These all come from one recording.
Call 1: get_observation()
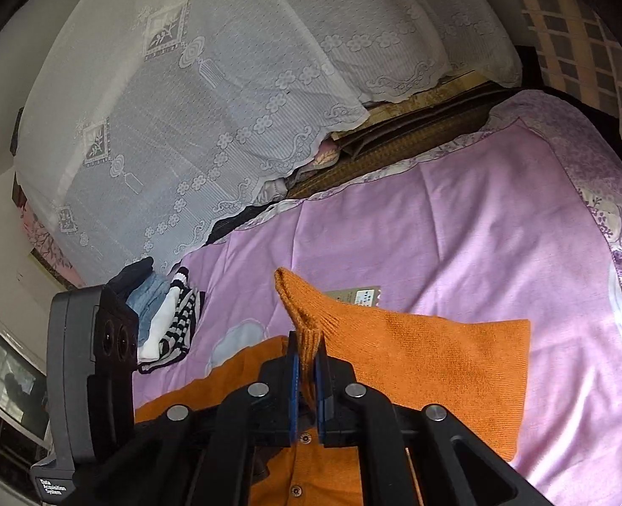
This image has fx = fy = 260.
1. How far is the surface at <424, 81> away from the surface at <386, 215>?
Around 34.4 centimeters, point to point.
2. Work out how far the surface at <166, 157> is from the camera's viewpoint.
The camera is 65.2 centimeters from the surface at <166, 157>.
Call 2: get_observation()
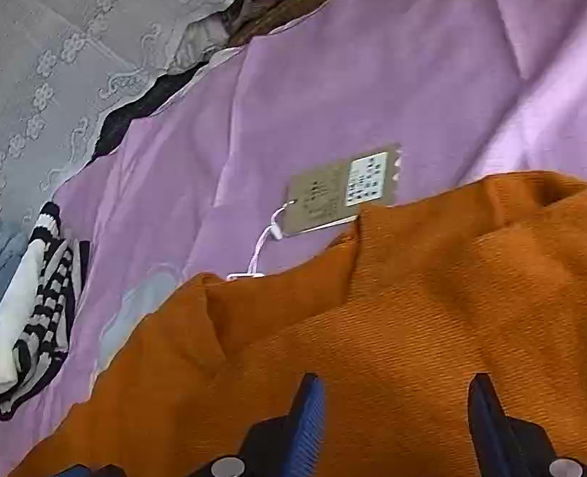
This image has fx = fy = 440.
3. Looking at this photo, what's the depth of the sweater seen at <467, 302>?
I'd estimate 16.1 centimeters.
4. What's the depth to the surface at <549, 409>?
Maybe 12.0 centimeters.
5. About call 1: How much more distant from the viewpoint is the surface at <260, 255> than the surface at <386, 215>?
That's about 15.9 centimeters.
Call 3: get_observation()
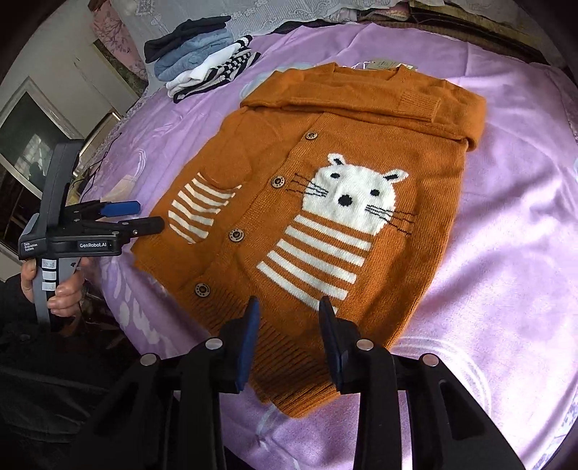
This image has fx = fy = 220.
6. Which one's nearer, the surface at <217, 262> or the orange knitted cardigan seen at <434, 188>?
Going with the orange knitted cardigan seen at <434, 188>.
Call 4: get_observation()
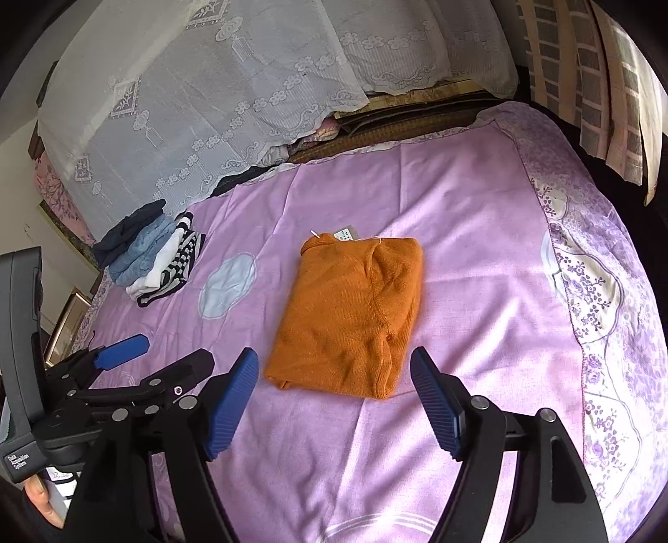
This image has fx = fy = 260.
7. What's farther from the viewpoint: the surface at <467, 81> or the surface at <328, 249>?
That's the surface at <467, 81>.
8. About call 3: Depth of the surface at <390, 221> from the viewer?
The depth is 14.5 centimeters.
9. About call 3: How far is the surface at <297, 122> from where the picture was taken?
22.9 centimeters.
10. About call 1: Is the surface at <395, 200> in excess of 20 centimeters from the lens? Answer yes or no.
Yes.
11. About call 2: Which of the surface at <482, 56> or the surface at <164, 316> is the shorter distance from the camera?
Closer: the surface at <482, 56>
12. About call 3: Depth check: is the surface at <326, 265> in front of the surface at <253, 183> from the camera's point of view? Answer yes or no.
Yes.
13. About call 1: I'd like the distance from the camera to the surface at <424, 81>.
43.6 centimeters or so.
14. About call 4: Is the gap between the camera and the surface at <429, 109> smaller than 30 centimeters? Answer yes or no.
No.
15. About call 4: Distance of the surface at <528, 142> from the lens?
32.4 centimeters or so.
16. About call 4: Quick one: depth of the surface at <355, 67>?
47.0 centimeters.
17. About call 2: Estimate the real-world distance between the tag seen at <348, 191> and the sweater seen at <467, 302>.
It's about 12.7 centimeters.
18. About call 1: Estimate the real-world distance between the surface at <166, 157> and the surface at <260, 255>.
44.4 centimeters
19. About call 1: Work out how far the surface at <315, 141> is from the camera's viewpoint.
Roughly 56.8 centimeters.
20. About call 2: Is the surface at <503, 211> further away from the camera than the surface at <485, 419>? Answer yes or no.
Yes.
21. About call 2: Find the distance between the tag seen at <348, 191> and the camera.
Close to 27.1 centimeters.
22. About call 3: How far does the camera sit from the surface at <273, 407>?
Maybe 11.4 centimeters.
